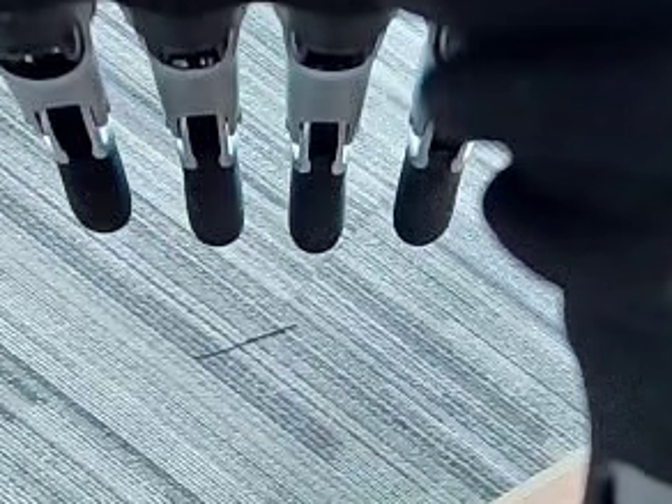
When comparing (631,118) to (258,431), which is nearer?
(631,118)

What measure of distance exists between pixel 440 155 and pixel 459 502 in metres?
0.538

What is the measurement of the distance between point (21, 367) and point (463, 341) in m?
0.442

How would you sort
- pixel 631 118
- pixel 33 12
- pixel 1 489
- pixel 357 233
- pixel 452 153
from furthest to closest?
pixel 357 233
pixel 1 489
pixel 452 153
pixel 33 12
pixel 631 118

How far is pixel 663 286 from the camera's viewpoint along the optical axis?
46 millimetres

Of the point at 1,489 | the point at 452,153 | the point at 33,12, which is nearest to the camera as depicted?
the point at 33,12

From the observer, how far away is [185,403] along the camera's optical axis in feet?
1.865

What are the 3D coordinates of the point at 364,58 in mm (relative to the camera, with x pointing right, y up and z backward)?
(5, 35, -139)

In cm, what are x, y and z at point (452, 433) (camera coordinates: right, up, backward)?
(11.2, -17.6, -66.4)

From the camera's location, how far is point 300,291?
704mm

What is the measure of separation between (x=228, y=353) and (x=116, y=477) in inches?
6.17

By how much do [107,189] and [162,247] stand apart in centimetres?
52.4

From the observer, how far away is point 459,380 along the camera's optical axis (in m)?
0.712

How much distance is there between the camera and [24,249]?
60.5 centimetres

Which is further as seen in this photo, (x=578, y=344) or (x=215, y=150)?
(x=215, y=150)

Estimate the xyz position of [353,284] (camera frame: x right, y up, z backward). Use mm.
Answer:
(17, -36, -742)

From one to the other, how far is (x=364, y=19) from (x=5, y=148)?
2.128 ft

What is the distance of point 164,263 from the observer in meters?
0.658

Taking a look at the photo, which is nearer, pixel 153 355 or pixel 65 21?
pixel 65 21

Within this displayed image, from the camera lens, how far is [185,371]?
588 millimetres

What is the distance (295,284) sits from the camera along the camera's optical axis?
70.9 cm

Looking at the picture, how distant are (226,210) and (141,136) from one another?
60.8 cm

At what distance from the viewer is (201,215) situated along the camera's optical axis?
0.606 feet
